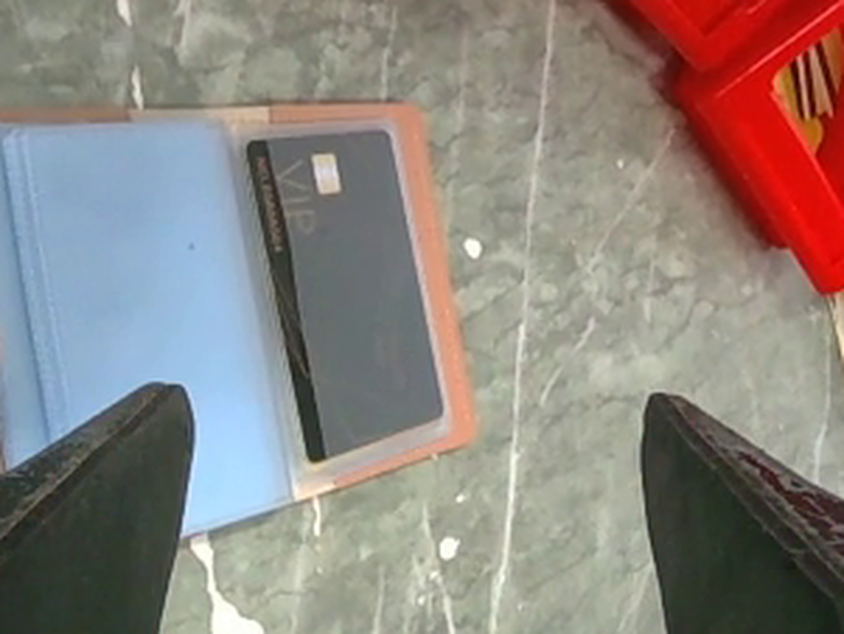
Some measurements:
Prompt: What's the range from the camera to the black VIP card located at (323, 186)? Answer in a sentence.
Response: In camera coordinates, the black VIP card located at (323, 186) has a depth of 30.0 centimetres.

